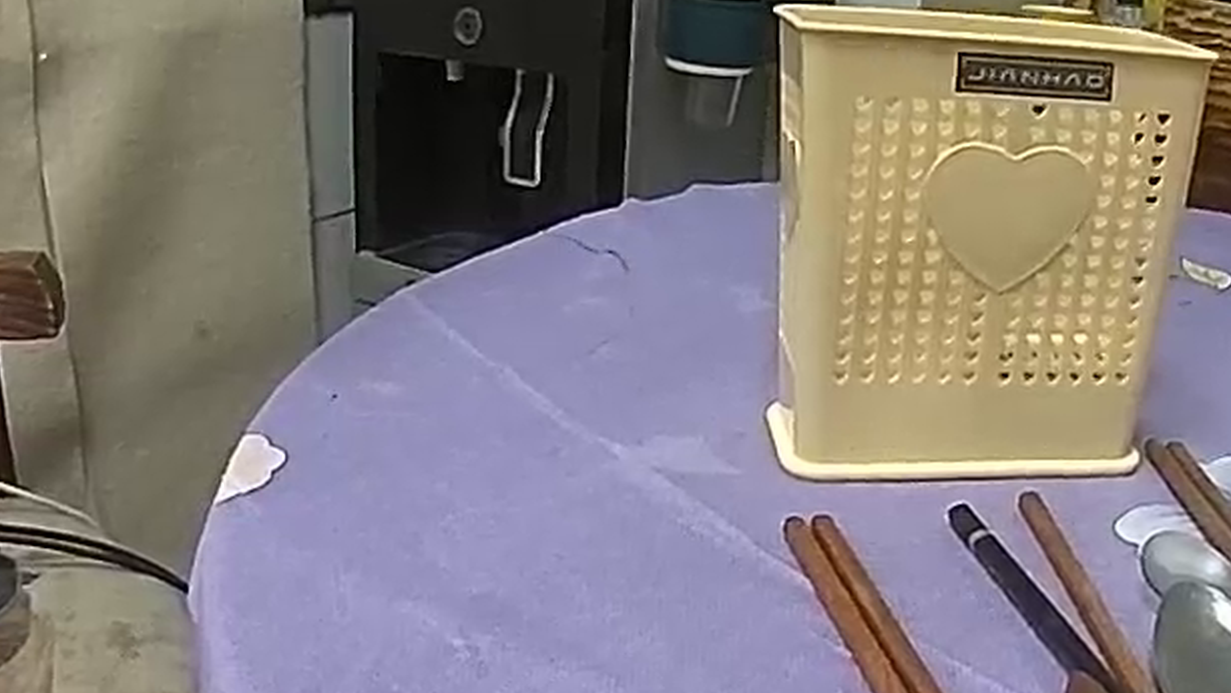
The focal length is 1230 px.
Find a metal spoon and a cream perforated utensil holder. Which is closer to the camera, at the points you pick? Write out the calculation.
Metal spoon: pixel (1221, 669), depth ≈ 30.2 cm
Cream perforated utensil holder: pixel (987, 181), depth ≈ 38.8 cm
Depths: 30.2 < 38.8
Answer: metal spoon
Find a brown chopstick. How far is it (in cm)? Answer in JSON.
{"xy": [886, 661], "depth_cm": 31.7}
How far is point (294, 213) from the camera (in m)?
1.147
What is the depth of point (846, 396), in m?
0.416
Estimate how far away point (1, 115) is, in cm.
84.3
